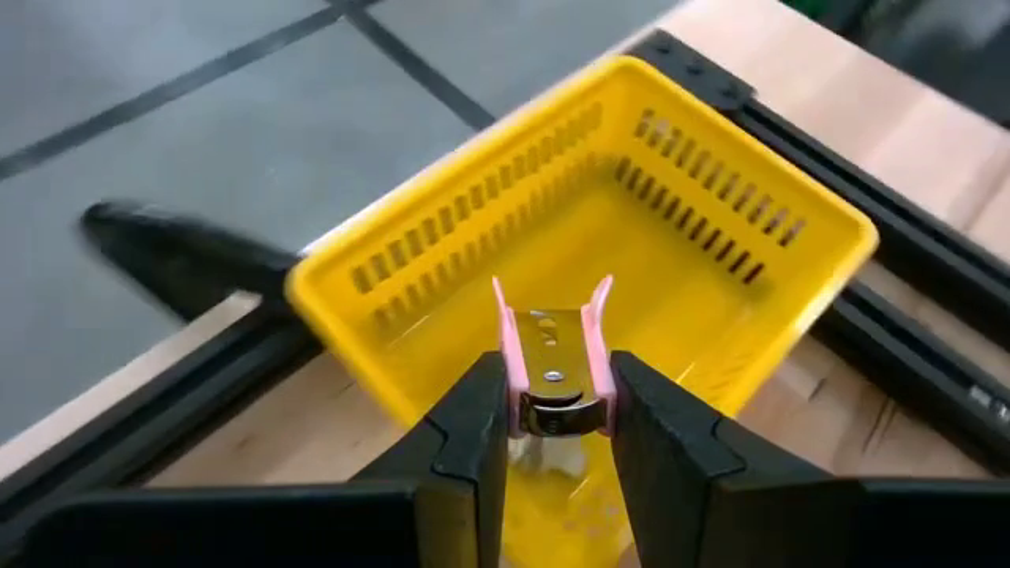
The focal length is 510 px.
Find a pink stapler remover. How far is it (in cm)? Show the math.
Location: (562, 393)
Opposite edges: (504, 358), (608, 355)
Size in the image = √((608 - 504)² + (358 - 355)²) = 104 px
Real size ≈ 2.1 cm
Distance = focal length × real size / size in the image = 510 × 2.1 / 104 = 10.3 cm
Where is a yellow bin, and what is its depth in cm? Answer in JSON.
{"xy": [619, 186], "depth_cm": 23.7}
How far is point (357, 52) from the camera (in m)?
1.509
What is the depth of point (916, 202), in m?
0.255
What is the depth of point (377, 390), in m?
0.137
